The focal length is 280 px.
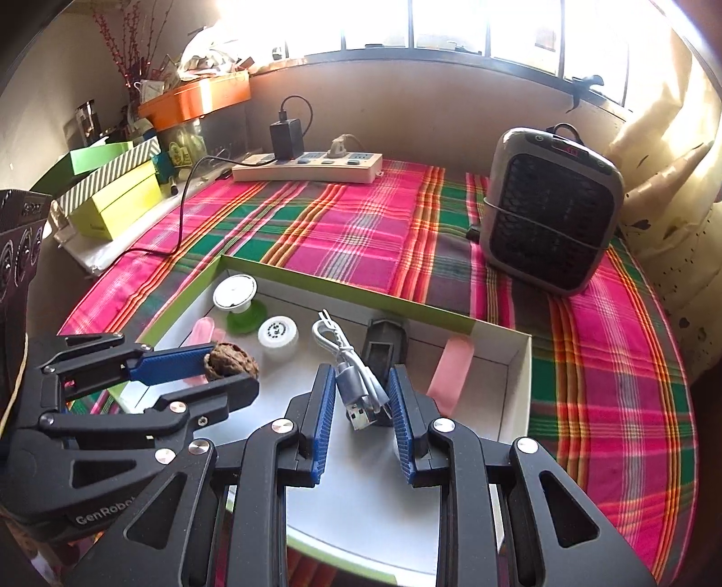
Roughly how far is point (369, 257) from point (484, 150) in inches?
14.26

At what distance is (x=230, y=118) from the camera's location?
18.73 inches

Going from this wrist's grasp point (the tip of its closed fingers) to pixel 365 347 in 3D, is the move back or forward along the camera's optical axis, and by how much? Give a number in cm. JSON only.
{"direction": "forward", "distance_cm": 3.5}

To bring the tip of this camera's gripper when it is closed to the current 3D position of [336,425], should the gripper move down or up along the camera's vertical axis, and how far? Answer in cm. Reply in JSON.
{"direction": "down", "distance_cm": 3.4}

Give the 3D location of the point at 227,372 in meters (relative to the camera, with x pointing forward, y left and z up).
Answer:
(0.130, 0.068, -0.036)

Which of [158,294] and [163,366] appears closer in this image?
[163,366]

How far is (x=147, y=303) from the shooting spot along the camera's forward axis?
0.228 metres

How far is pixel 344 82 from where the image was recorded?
0.421m

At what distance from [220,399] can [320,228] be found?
8.61 inches

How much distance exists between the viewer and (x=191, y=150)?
0.447 meters

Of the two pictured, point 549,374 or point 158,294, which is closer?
point 549,374

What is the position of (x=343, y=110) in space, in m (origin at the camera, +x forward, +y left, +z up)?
(0.465, 0.032, 0.390)

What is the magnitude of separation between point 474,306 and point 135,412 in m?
0.278

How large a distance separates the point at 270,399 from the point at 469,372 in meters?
0.129

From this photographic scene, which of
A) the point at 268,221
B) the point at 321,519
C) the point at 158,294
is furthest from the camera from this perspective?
the point at 268,221

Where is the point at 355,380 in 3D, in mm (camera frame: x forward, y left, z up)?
(114, 1, -32)

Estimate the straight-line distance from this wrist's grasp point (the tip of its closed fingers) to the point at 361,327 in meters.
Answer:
0.069

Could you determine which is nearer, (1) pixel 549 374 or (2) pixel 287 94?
(1) pixel 549 374

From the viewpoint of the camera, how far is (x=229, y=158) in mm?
535

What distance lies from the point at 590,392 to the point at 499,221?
0.512 feet

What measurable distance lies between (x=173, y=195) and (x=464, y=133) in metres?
0.570

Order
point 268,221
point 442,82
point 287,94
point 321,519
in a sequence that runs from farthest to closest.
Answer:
point 287,94
point 442,82
point 268,221
point 321,519

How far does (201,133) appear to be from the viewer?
43.0 centimetres

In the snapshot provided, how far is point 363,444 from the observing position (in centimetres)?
14.2

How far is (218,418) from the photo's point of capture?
0.345 feet

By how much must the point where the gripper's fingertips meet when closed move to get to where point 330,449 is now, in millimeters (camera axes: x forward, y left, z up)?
(11, 17, -46)

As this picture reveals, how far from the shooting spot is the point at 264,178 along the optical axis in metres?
0.409
